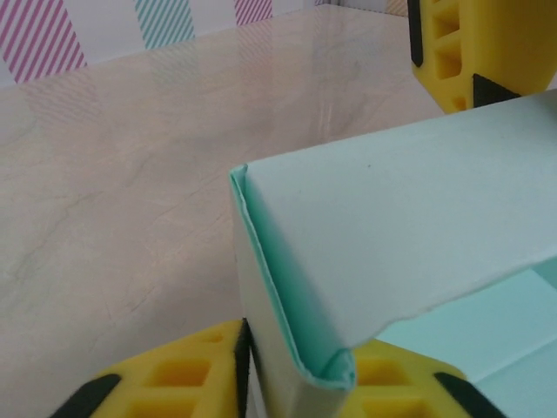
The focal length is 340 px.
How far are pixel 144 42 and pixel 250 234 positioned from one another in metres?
0.54

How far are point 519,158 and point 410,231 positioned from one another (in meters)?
0.03

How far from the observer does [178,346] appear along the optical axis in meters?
0.07

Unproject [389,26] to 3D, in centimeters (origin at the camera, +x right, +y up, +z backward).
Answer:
(18.3, 29.0, -53.6)

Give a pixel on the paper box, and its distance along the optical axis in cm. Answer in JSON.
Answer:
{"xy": [374, 218], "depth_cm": 5.6}

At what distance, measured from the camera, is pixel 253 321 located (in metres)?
0.08

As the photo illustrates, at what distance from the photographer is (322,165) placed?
6.5cm

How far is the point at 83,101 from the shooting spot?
0.35m

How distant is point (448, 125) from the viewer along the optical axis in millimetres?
76

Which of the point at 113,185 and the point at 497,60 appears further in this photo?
the point at 113,185

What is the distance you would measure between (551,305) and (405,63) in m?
0.33

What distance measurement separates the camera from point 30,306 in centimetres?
16.5

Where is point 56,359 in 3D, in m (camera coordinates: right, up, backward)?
(-0.093, -0.064, -0.145)

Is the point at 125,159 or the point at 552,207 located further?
the point at 125,159

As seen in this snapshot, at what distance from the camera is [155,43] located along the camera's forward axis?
1.675 ft

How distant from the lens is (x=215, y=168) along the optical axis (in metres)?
0.25

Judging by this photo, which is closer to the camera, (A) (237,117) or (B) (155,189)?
(B) (155,189)

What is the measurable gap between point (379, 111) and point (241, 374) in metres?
0.29
